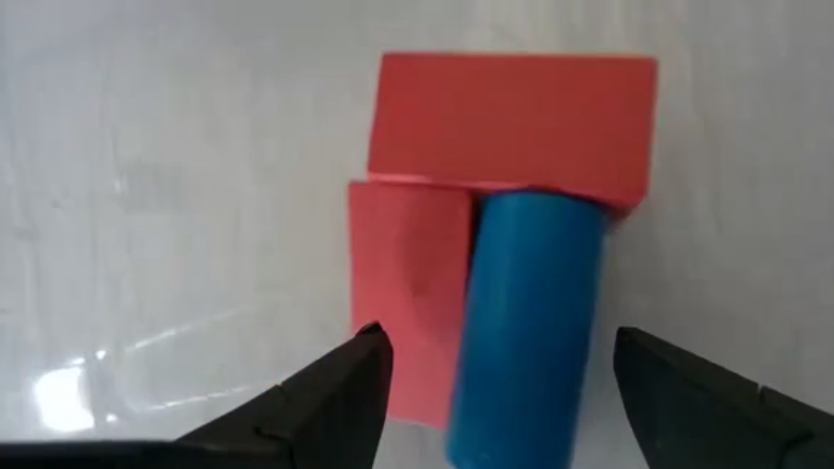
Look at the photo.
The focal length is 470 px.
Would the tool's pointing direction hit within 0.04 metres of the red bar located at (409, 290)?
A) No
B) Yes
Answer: B
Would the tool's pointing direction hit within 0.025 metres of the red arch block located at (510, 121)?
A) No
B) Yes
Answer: A
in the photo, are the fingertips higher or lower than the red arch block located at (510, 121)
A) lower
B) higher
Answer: A
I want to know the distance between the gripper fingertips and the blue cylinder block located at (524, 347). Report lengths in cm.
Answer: 0.9 centimetres.
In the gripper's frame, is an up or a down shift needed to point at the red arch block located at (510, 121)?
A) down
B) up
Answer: B
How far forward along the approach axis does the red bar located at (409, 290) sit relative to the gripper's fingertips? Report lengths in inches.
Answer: 0.5 inches.
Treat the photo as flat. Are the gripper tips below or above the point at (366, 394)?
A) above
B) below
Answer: A
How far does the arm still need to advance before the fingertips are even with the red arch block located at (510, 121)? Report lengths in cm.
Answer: 1.0 centimetres.
